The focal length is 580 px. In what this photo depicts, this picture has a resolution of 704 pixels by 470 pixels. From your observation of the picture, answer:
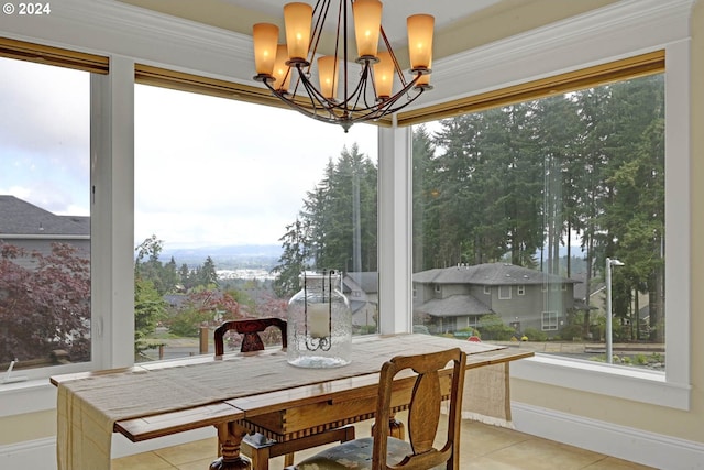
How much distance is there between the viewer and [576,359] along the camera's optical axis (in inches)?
136

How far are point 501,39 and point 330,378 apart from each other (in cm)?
251

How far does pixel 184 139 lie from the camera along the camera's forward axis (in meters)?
3.54

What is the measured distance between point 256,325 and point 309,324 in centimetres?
54

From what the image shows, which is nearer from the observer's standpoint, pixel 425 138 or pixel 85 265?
pixel 85 265

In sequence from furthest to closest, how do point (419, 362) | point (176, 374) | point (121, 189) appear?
1. point (121, 189)
2. point (176, 374)
3. point (419, 362)

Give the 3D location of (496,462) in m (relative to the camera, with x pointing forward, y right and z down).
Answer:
(3.09, 0.78, 1.22)

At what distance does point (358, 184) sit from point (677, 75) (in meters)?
2.25

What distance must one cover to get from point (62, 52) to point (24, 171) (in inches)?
25.1

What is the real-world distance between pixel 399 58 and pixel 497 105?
0.98 meters

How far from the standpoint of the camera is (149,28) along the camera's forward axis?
3170 mm

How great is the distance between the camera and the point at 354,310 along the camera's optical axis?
439 cm

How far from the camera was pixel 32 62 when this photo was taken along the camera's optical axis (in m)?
2.88

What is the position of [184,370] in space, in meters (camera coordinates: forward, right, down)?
(2.22, -0.65, 0.52)

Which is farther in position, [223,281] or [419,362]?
[223,281]

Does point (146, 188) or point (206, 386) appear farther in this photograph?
point (146, 188)

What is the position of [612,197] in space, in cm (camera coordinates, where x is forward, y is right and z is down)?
(330, 149, -21)

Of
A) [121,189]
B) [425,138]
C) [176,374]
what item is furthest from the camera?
[425,138]

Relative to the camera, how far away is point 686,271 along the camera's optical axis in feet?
9.32

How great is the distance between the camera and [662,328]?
3066mm

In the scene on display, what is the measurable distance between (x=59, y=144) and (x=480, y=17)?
2645 millimetres

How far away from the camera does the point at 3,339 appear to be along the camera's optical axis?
2.87m

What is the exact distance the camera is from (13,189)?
294 centimetres
